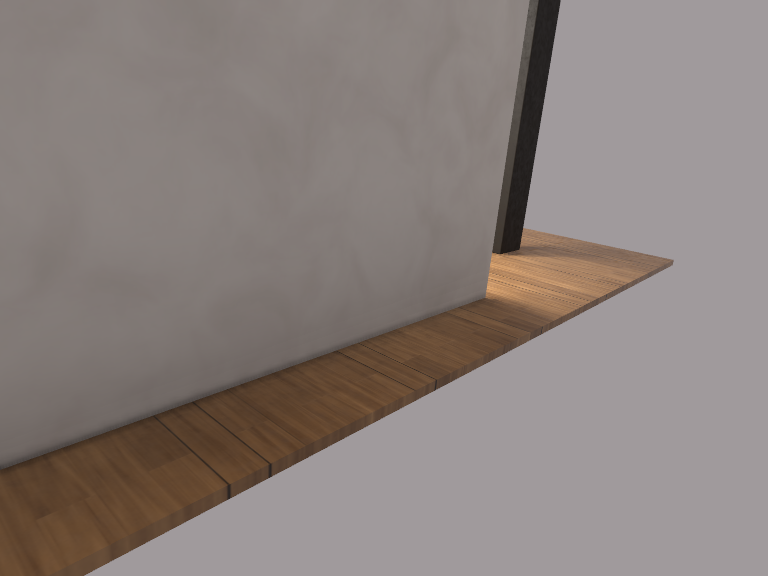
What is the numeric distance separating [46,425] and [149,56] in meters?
1.104

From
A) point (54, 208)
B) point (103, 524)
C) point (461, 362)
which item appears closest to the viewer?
point (103, 524)

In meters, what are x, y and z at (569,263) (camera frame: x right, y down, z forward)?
(1.553, -0.205, 4.343)

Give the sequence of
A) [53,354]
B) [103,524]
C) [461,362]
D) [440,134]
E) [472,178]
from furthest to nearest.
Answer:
[472,178], [440,134], [461,362], [53,354], [103,524]

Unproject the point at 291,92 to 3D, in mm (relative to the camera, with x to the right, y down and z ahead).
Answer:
(-326, -690, 1830)

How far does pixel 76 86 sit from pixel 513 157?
11.274 ft

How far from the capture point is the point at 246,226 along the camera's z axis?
184.0 centimetres

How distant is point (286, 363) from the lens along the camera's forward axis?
2162 millimetres

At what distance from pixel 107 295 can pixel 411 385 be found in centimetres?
115.7

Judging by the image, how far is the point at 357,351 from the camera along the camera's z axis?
237.9 cm

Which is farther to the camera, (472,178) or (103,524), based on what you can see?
(472,178)

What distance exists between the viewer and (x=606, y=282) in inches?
152.15

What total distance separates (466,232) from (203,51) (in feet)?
5.701

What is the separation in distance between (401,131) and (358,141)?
0.269 meters

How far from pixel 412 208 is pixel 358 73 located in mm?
699

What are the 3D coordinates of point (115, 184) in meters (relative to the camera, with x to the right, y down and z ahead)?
(-0.766, -0.295, 1.480)

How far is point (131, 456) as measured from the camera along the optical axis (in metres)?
1.555

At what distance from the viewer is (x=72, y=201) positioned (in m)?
1.411

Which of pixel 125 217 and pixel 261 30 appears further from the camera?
pixel 261 30

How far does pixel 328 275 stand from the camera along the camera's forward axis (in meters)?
2.207

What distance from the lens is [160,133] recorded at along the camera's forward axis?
153.5 centimetres

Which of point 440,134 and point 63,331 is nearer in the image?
point 63,331

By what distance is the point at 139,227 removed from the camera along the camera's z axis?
156.3cm
